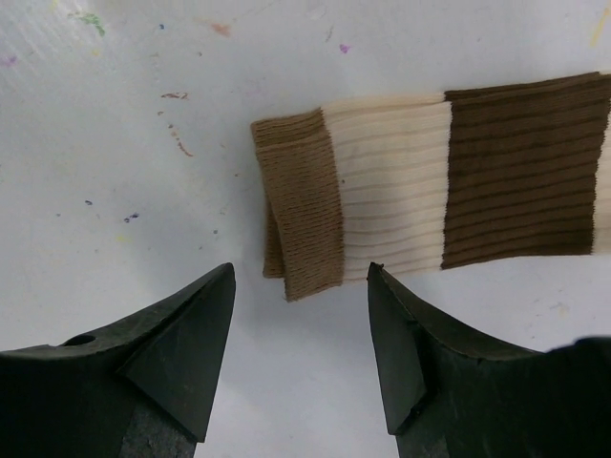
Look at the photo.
The distance from the fingertips to the sock seen at (433, 181) is 3 inches.
